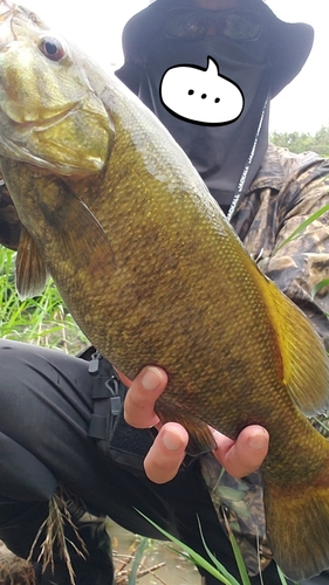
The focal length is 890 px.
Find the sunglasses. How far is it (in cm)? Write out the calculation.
Position in the image: (212, 23)
Endpoints: (162, 22), (262, 25)
Size in pixels = √((262 - 162)² + (25 - 22)²) = 100 px
True size ≈ 14.0 cm
Distance from the camera = focal length × true size / size in pixels = 890 × 14.0 / 100 = 124.6 cm
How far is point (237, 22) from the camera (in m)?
1.228
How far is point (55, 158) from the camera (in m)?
0.733
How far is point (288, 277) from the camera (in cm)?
97.0
